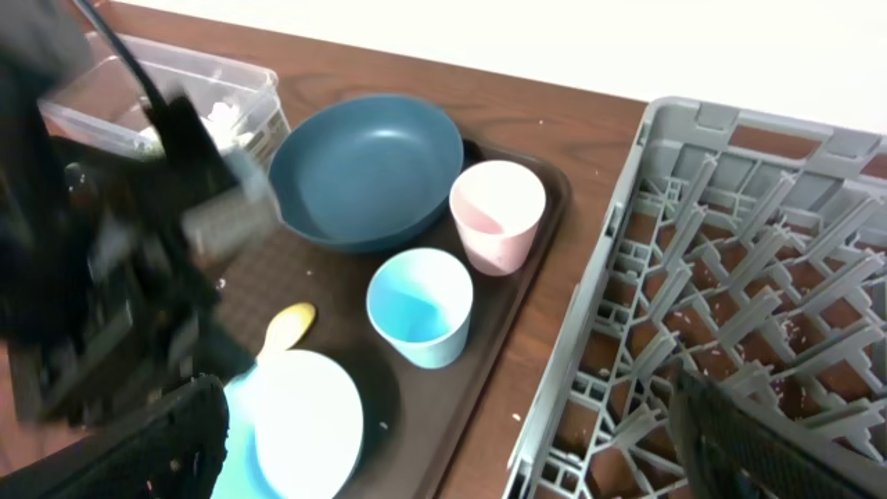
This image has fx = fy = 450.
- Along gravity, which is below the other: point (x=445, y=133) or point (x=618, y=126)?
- point (x=618, y=126)
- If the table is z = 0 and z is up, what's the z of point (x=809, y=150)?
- 0.068 m
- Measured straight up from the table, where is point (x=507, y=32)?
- 0.055 m
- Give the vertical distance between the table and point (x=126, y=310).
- 0.218 m
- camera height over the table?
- 0.365 m
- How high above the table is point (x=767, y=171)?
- 0.046 m
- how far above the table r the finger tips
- 0.268 m
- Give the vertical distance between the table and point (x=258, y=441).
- 0.000 m
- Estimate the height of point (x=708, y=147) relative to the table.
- 0.058 m
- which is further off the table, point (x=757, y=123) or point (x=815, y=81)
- point (x=757, y=123)
